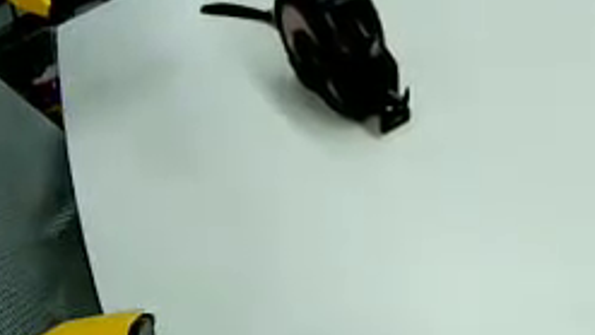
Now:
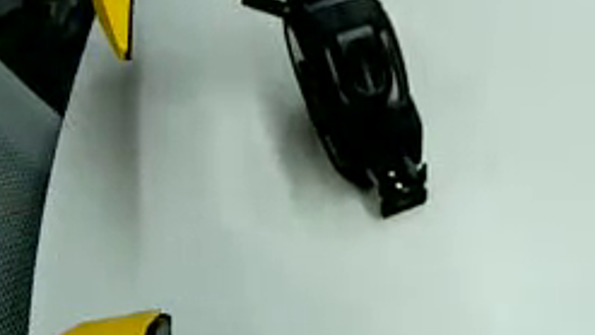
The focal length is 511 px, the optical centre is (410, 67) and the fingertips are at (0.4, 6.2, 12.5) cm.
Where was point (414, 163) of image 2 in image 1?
[396, 92]
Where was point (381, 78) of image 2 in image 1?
[370, 30]
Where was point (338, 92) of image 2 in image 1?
[338, 45]
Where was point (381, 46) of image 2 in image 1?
[366, 7]
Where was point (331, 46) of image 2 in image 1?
[329, 10]
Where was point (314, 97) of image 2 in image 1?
[312, 58]
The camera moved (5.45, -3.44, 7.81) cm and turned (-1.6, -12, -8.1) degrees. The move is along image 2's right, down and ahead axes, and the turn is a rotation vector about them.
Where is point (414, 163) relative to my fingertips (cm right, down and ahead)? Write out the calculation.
In image 1: (396, 92)
Lens distortion: small
Without the rotation = (396, 92) rotated by (1.6, 12, 8.1) degrees = (501, 83)
Parallax in x = 501 - 414 = 87 px
Pixels from centre = 501 - 410 = 91 px
Depth = (focal length * move right - pixels from centre * move ahead) / parallax = (511 * 5.45 - 91 * 7.81) / 87 = (2784.95 - 710.71) / 87 = 2074.24 / 87 = 23.8 cm
Right of the camera = (x - centre x) * depth / focal length = (414 - 410) * 23.8 / 511 = 0.2 cm
Down from the camera = (y - centre y) * depth / focal length = (163 - 67) * 23.8 / 511 = 4.5 cm
Offset = (right, down, depth) - fingertips = (0.2, 4.5, 23.8) - (0.4, 6.2, 12.5) = (-0.2, -1.7, 11.3) cm
Would closing now pinch that exact spot? no
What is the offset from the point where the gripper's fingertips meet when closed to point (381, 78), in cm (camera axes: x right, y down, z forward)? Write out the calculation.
In image 1: (370, 30)
Lens distortion: small
Without the rotation = (370, 30) rotated by (1.6, 12, 8.1) degrees = (484, 18)
Parallax in x = 484 - 381 = 103 px
Pixels from centre = 484 - 410 = 74 px
Depth = (focal length * move right - pixels from centre * move ahead) / parallax = (511 * 5.45 - 74 * 7.81) / 103 = (2784.95 - 577.94) / 103 = 2207.01 / 103 = 21.4 cm
Right of the camera = (x - centre x) * depth / focal length = (381 - 410) * 21.4 / 511 = -1.2 cm
Down from the camera = (y - centre y) * depth / focal length = (78 - 67) * 21.4 / 511 = 0.5 cm
Offset = (right, down, depth) - fingertips = (-1.2, 0.5, 21.4) - (0.4, 6.2, 12.5) = (-1.6, -5.7, 8.9) cm
Would closing now pinch that exact spot? no
